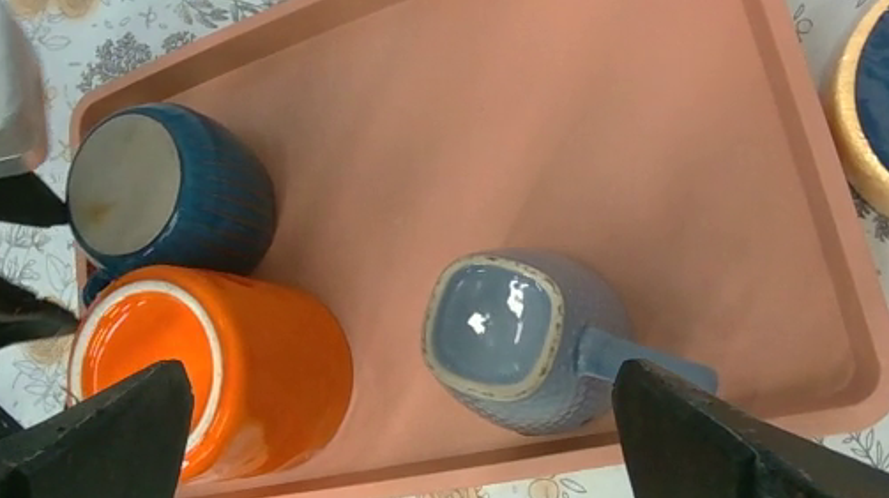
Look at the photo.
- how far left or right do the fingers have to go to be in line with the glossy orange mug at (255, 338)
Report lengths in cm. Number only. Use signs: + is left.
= 5.5
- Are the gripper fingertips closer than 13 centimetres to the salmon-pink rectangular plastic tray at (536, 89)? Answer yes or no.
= No.
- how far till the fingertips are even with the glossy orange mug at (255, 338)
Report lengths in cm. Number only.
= 8.5
